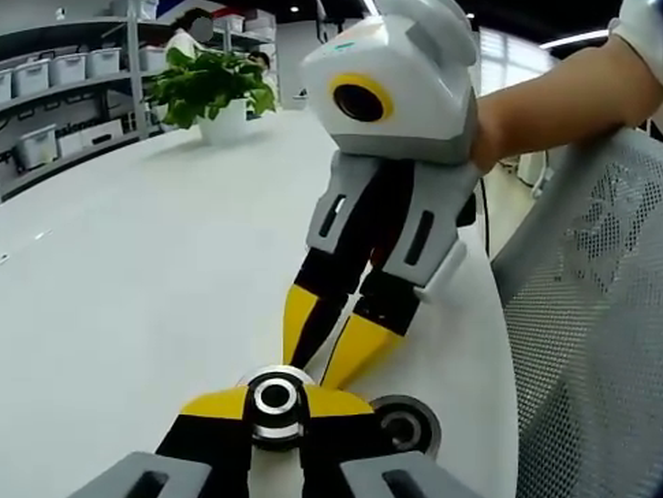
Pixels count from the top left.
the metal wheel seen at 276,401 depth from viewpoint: 115 mm
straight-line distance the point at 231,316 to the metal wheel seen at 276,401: 84 mm
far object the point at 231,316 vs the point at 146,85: The point at 146,85
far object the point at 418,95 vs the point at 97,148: The point at 97,148
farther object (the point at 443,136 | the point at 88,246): The point at 88,246
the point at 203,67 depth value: 597 mm
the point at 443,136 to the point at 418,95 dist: 21 mm
